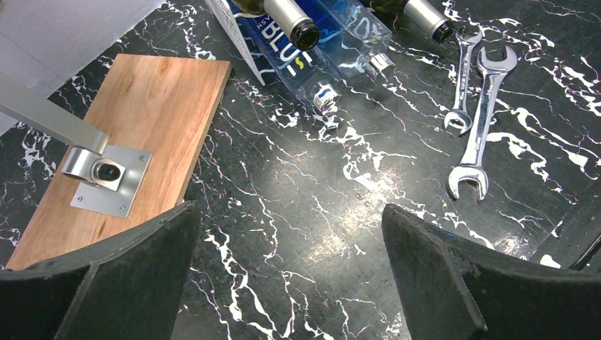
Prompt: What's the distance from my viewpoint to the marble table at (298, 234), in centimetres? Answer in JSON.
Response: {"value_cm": 37.4}

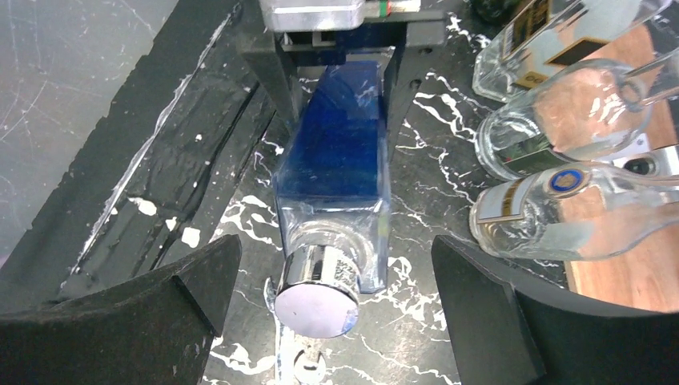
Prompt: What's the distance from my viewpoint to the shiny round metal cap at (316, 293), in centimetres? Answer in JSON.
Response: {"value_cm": 13.8}

